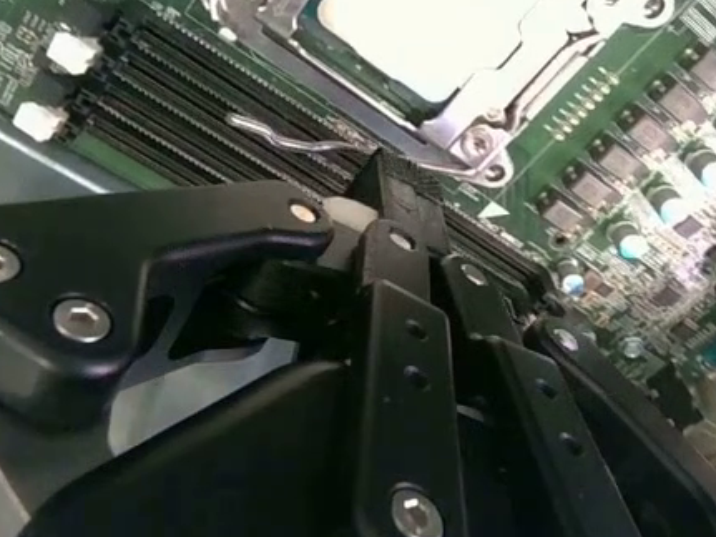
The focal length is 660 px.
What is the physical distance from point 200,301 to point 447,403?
0.150 feet

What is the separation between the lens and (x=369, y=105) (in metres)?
0.169

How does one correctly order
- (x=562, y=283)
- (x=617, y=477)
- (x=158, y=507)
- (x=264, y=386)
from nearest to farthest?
1. (x=158, y=507)
2. (x=264, y=386)
3. (x=617, y=477)
4. (x=562, y=283)

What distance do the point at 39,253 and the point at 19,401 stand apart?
0.059 ft

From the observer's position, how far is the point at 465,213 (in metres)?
0.193

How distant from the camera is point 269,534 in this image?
0.066 meters

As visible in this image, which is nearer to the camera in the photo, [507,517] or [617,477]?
[507,517]

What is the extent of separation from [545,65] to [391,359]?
10.6cm

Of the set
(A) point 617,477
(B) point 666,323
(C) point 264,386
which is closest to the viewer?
(C) point 264,386

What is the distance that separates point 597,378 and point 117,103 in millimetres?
130

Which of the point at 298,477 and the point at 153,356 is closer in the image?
the point at 298,477

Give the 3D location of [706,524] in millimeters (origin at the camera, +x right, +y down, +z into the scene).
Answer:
(48, 35, 92)

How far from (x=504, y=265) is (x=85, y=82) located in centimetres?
12.8

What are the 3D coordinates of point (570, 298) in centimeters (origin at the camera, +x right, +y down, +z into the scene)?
(6.7, 0.9, 20.9)

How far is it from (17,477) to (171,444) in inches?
0.60

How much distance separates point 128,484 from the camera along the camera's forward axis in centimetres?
6.3

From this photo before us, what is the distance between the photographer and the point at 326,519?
2.73 inches

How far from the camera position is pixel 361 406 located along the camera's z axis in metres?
0.078

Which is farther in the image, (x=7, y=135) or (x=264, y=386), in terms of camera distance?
(x=7, y=135)

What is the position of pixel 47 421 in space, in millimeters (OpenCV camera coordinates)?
(-34, 16, 71)

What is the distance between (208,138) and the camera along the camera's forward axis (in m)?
0.175

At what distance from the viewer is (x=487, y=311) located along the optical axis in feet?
0.393

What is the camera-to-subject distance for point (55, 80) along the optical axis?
0.149m
